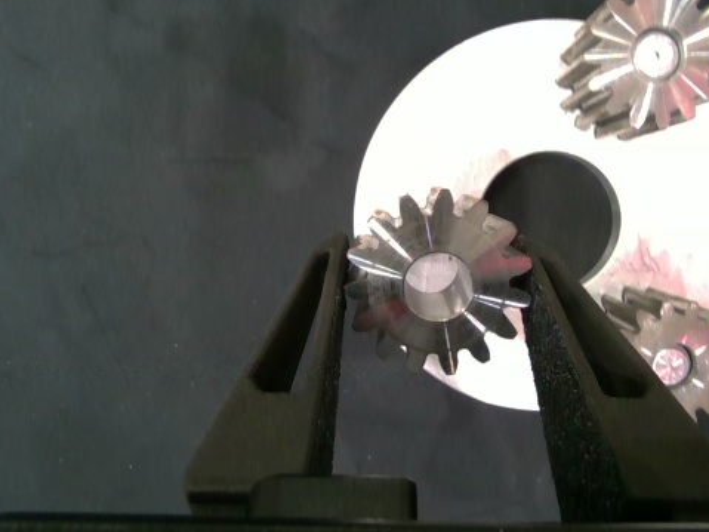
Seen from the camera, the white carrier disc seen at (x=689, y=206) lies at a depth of sixteen centimetres.
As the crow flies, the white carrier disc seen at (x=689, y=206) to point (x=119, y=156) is twenty-one centimetres.
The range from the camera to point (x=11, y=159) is nineteen centimetres.
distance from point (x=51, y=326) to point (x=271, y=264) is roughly nine centimetres
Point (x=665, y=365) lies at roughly fourteen centimetres from the camera.
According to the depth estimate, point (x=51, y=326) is twenty centimetres from the camera.
